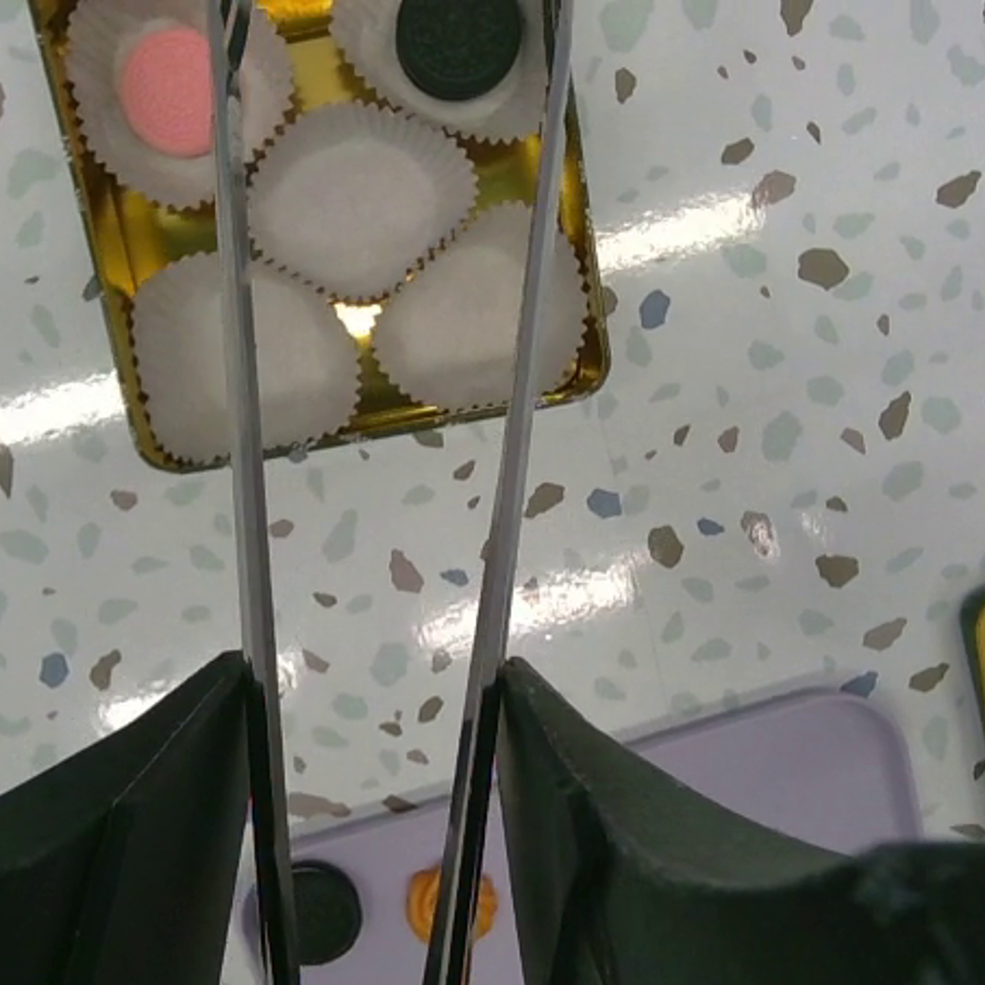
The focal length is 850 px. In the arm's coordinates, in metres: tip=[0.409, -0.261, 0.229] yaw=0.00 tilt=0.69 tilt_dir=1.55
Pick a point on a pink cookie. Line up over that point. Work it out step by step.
Pink cookie: at (168, 81)
Going straight down, the gripper lands at: (387, 512)
Error right in the image ≈ -0.080 m
Error up in the image ≈ 0.162 m
Image right, in the arm's axes = (cos(yaw), sin(yaw)) = (cos(0.00), sin(0.00)) = (1.000, 0.000)
Image up, in the arm's axes = (-sin(yaw), cos(yaw)) = (0.000, 1.000)
Move = error right · image right + error up · image up = -0.080 · (1.000, 0.000) + 0.162 · (0.000, 1.000) = (-0.080, 0.162) m
New position = tip + move = (0.409, -0.261) + (-0.080, 0.162) = (0.329, -0.099) m
Distance to move = √((-0.080)² + 0.162²) = 0.181 m
Lined up to begin with (within 0.02 m)? 0.181 ≥ 0.02, so no
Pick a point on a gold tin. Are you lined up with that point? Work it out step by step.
Gold tin: at (138, 238)
Going straight down, the gripper lands at: (387, 512)
Error right in the image ≈ -0.091 m
Error up in the image ≈ 0.106 m
Image right, in the arm's axes = (cos(yaw), sin(yaw)) = (cos(0.00), sin(0.00)) = (1.000, 0.000)
Image up, in the arm's axes = (-sin(yaw), cos(yaw)) = (0.000, 1.000)
Move = error right · image right + error up · image up = -0.091 · (1.000, 0.000) + 0.106 · (0.000, 1.000) = (-0.091, 0.106) m
New position = tip + move = (0.409, -0.261) + (-0.091, 0.106) = (0.318, -0.155) m
Distance to move = √((-0.091)² + 0.106²) = 0.140 m
Lined up (within 0.02 m)? 0.140 ≥ 0.02, so no
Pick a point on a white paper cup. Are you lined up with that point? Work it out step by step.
White paper cup: at (359, 185)
Going straight down, the gripper lands at: (387, 512)
Error right in the image ≈ -0.009 m
Error up in the image ≈ 0.124 m
Image right, in the arm's axes = (cos(yaw), sin(yaw)) = (cos(0.00), sin(0.00)) = (1.000, 0.000)
Image up, in the arm's axes = (-sin(yaw), cos(yaw)) = (0.000, 1.000)
Move = error right · image right + error up · image up = -0.009 · (1.000, 0.000) + 0.124 · (0.000, 1.000) = (-0.009, 0.124) m
New position = tip + move = (0.409, -0.261) + (-0.009, 0.124) = (0.400, -0.137) m
Distance to move = √((-0.009)² + 0.124²) = 0.124 m
Lined up (within 0.02 m)? 0.124 ≥ 0.02, so no
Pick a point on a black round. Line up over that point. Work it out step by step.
Black round: at (457, 44)
Going straight down, the gripper lands at: (387, 512)
Error right in the image ≈ 0.026 m
Error up in the image ≈ 0.173 m
Image right, in the arm's axes = (cos(yaw), sin(yaw)) = (cos(0.00), sin(0.00)) = (1.000, 0.000)
Image up, in the arm's axes = (-sin(yaw), cos(yaw)) = (0.000, 1.000)
Move = error right · image right + error up · image up = 0.026 · (1.000, 0.000) + 0.173 · (0.000, 1.000) = (0.026, 0.173) m
New position = tip + move = (0.409, -0.261) + (0.026, 0.173) = (0.435, -0.088) m
Distance to move = √(0.026² + 0.173²) = 0.175 m
Lined up to begin with (within 0.02 m)? 0.175 ≥ 0.02, so no
